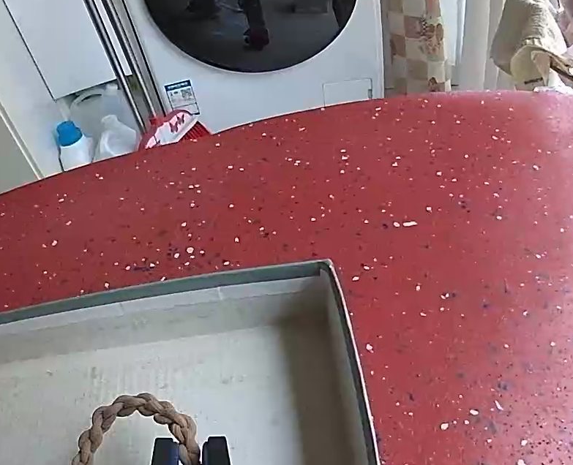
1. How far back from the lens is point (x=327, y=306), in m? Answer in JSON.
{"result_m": 0.175}
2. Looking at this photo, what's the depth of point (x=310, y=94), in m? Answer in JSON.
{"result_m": 1.176}
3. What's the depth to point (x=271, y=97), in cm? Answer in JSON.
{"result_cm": 115.6}
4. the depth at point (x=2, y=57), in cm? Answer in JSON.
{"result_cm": 78.8}
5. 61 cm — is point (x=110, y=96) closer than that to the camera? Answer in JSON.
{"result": false}
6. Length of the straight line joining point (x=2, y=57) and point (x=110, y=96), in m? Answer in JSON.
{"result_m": 0.332}
